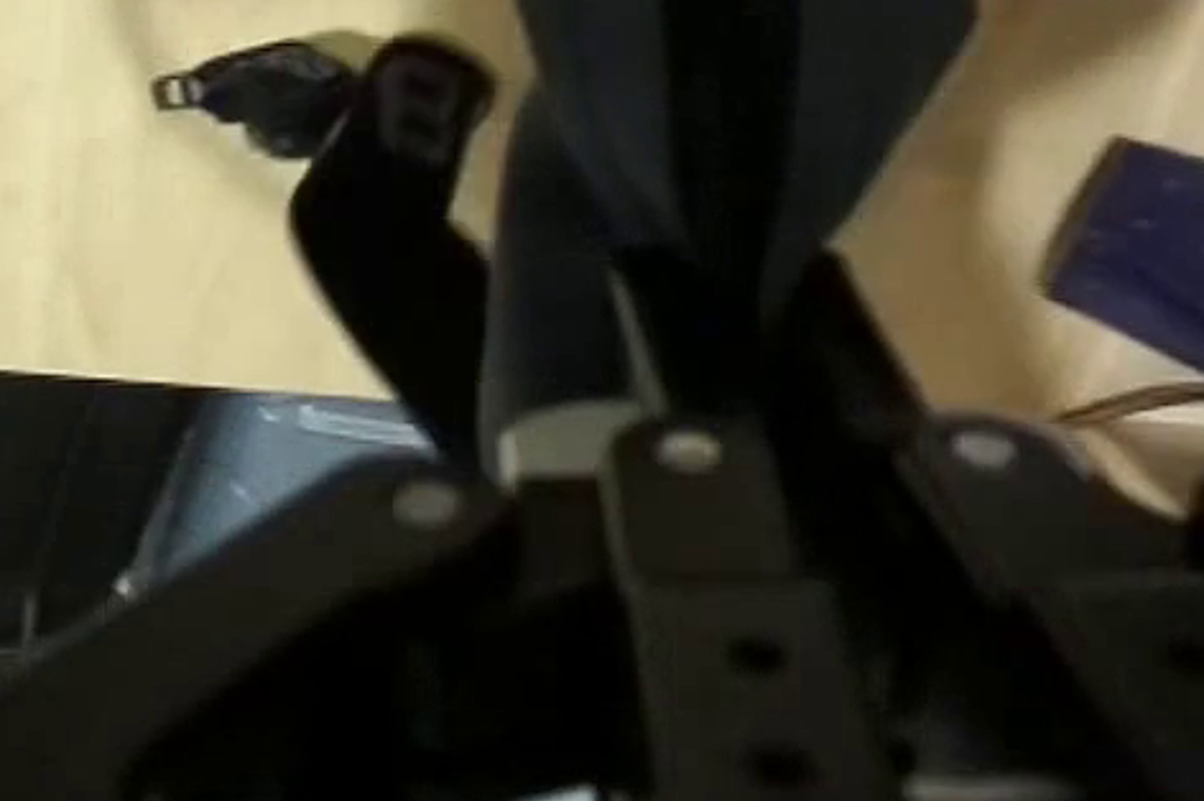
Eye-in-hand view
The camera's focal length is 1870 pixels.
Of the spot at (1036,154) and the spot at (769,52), the spot at (769,52) is higher.
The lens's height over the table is 47.4 cm.
